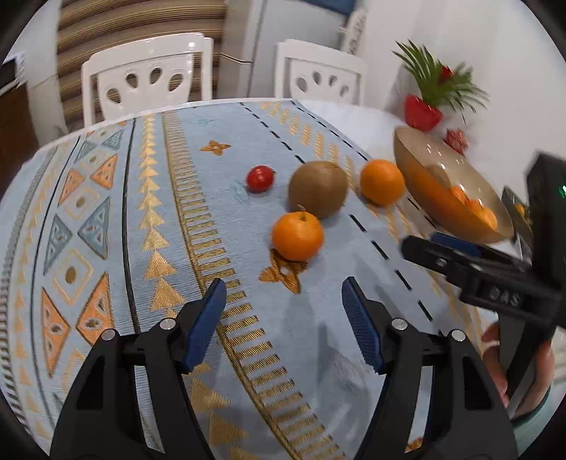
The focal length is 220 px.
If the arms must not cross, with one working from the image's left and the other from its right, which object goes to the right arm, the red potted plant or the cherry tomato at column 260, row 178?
the red potted plant
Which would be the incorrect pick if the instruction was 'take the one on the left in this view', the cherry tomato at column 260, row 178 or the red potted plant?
the red potted plant
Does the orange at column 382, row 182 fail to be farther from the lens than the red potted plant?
yes
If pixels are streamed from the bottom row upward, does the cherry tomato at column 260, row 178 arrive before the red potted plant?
yes
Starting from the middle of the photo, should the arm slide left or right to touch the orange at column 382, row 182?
right
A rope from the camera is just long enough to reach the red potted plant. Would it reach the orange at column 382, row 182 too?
yes
